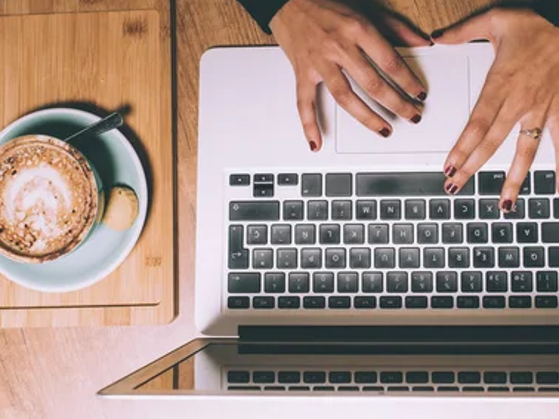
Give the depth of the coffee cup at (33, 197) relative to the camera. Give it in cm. I'd estimate 72.4 cm.
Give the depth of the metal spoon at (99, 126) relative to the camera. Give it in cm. I'd estimate 74.6 cm.
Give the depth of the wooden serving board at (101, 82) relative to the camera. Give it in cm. I'd estimate 76.6 cm.
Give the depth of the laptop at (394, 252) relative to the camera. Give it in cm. I'd estimate 72.5 cm.
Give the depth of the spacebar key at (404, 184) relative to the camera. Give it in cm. I'd estimate 72.9 cm.
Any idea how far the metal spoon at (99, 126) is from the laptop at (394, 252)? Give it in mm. Straight line: 249 mm.
